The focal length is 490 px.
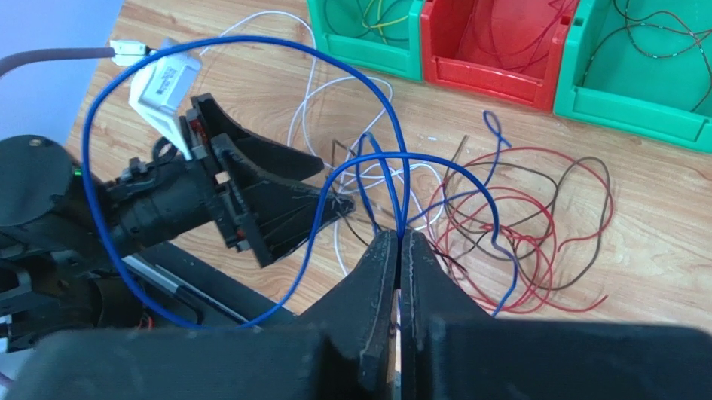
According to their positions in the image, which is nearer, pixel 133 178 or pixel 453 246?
pixel 133 178

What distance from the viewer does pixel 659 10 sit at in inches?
13.82

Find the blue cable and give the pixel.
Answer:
[406, 184]

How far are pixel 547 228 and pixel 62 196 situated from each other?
1.140ft

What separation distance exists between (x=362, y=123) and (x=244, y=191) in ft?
0.633

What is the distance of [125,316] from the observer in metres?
0.555

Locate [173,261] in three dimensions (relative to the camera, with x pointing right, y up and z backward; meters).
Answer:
(-0.212, -0.071, -0.590)

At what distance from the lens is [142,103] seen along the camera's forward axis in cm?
32.3

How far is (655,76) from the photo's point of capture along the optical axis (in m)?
0.374

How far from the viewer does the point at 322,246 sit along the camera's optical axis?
0.499m

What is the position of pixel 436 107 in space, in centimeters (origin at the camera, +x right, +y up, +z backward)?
(7.9, 9.0, -46.3)

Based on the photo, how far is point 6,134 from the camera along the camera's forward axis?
0.709 metres

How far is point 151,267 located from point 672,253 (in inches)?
21.56

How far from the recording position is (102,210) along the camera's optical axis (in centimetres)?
32.9

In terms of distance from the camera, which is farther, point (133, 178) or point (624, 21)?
point (624, 21)

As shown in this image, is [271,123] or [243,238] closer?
[243,238]

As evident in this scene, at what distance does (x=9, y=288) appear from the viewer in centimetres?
33.3

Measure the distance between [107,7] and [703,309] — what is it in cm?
82.0
